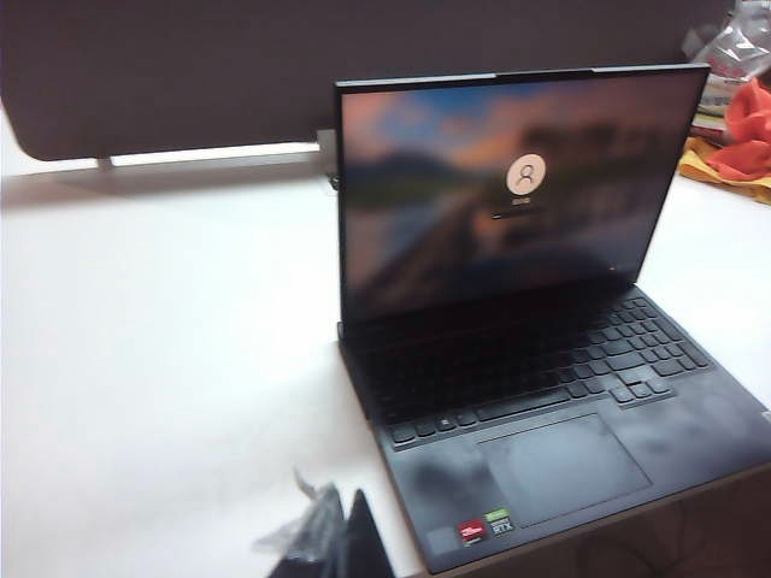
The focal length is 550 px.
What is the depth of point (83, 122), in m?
0.756
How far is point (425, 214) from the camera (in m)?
0.491
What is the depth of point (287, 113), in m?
0.846
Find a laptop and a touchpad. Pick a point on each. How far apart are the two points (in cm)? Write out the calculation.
Laptop: pixel (539, 402), depth ≈ 49.6 cm
Touchpad: pixel (560, 469), depth ≈ 44.3 cm
Difference across the image ≈ 4.3 cm
Depth difference = 49.6 − 44.3 = 5.3 cm
Straight-line distance = √(difference across the image² + depth difference²) = √(4.3² + 5.3²) = 6.8 cm
